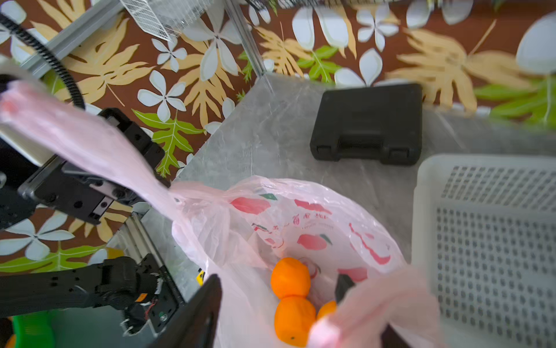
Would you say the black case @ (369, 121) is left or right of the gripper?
That's right.
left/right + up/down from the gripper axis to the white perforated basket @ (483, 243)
Move the gripper 345 mm right and 156 mm down.
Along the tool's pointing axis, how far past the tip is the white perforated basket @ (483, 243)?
184 mm from the fingertips.
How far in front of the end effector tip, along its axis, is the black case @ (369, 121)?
I'd say 391 mm.
